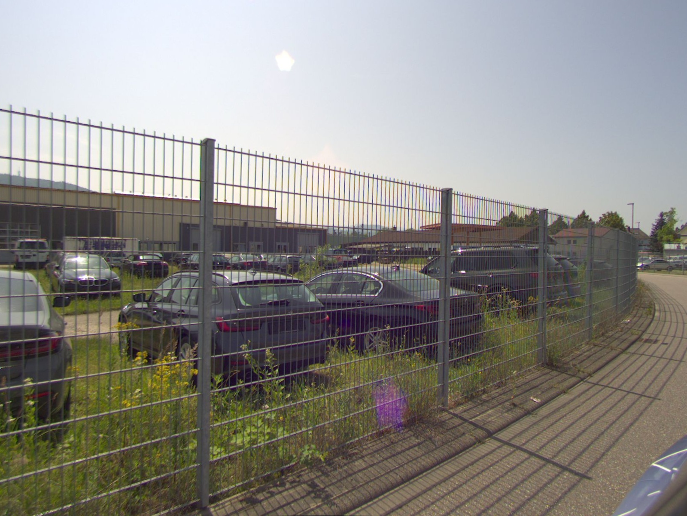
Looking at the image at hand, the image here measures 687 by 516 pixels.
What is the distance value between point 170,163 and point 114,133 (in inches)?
12.0

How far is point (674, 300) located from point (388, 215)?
54.2 feet

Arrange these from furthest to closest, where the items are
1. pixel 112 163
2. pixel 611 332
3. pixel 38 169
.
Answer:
pixel 611 332 → pixel 112 163 → pixel 38 169

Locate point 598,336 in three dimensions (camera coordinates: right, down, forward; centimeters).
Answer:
(461, 137, 797)

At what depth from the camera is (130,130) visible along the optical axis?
216cm

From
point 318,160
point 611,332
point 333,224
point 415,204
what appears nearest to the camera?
point 318,160

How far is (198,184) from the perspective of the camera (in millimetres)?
2385

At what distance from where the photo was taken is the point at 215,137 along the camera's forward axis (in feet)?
7.95

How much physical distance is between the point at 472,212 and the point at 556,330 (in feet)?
13.9

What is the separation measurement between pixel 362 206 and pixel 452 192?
1267 millimetres

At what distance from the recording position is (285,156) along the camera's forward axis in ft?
9.38

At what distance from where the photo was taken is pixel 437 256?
13.4 ft

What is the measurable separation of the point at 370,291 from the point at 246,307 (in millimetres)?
1977

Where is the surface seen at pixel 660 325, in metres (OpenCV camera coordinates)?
(7.10, 1.45, 9.95)

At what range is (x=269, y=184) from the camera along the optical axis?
2.65 m

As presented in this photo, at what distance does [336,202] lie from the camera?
3.14 m

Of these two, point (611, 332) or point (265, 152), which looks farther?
point (611, 332)

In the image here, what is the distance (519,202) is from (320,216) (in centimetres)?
322

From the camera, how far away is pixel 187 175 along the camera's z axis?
238 centimetres

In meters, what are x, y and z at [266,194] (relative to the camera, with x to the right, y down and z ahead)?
(-0.50, -0.40, 2.74)

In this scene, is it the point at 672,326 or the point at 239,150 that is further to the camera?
the point at 672,326

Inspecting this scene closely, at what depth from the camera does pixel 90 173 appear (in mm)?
1976
